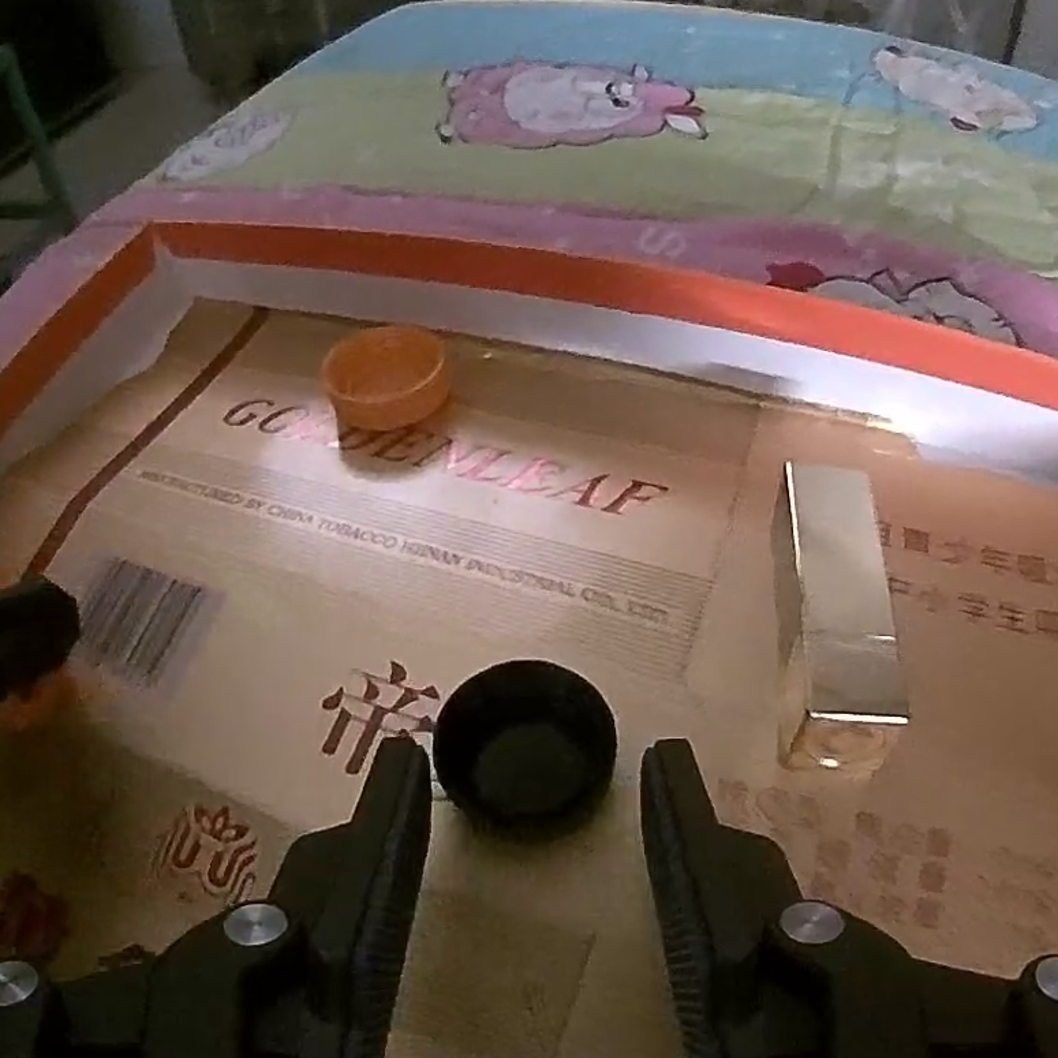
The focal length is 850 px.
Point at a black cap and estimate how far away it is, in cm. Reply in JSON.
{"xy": [523, 733], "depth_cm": 14.2}
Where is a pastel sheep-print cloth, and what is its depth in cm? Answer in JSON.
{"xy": [879, 174], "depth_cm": 28.0}
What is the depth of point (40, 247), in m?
1.350
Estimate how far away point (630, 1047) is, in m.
0.117
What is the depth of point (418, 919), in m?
0.132
